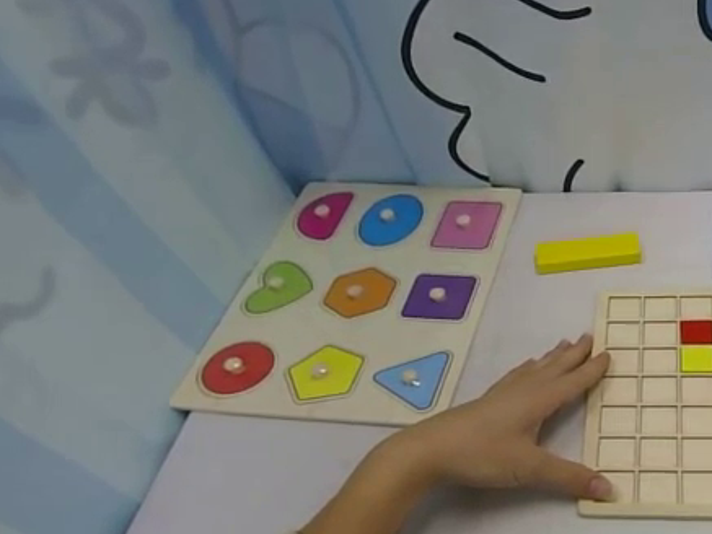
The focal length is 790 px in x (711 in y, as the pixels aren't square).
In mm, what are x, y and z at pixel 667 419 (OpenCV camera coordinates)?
(217, 121, 532)

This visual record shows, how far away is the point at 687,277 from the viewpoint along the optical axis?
0.622 metres

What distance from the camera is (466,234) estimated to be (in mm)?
735

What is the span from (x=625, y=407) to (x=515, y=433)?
10.7 cm

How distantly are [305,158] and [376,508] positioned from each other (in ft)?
1.511

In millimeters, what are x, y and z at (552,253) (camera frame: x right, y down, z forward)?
(166, -15, 681)

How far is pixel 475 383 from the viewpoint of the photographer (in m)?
0.612

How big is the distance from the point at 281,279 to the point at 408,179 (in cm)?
15.9

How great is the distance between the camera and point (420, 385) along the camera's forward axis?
621 millimetres

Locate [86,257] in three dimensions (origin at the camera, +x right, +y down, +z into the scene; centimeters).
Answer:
(-17.7, -0.5, 63.0)

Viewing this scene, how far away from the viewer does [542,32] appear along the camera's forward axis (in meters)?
0.637

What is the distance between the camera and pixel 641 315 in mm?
607

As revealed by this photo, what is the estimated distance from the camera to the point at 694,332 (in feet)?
1.898

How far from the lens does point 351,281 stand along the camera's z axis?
73.2 centimetres

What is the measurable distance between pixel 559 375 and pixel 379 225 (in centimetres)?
27.3

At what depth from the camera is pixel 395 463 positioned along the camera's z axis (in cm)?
47.9
